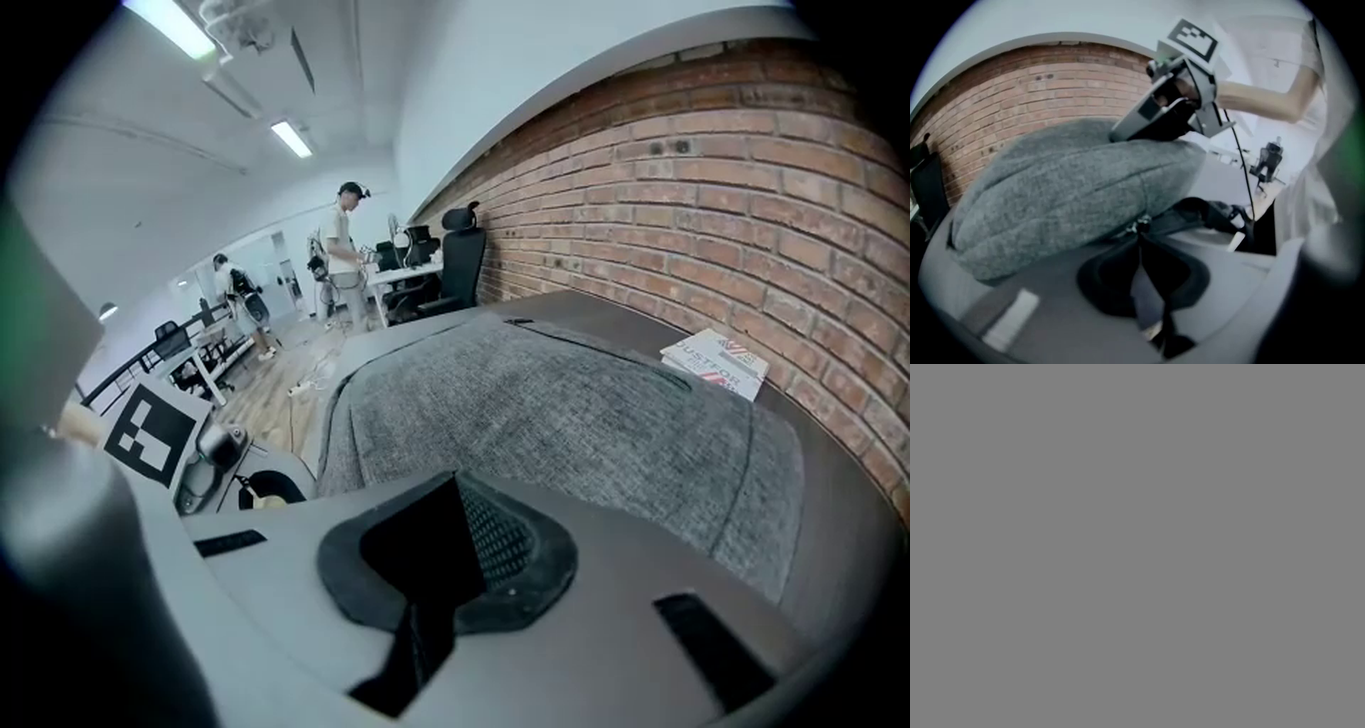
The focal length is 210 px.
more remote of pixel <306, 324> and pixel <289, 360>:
pixel <306, 324>
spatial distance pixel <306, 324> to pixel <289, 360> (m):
1.6
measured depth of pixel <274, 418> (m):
1.4
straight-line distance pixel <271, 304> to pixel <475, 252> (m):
5.2
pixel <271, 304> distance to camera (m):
3.9
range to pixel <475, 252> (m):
1.2
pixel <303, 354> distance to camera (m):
2.4
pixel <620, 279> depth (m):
0.5
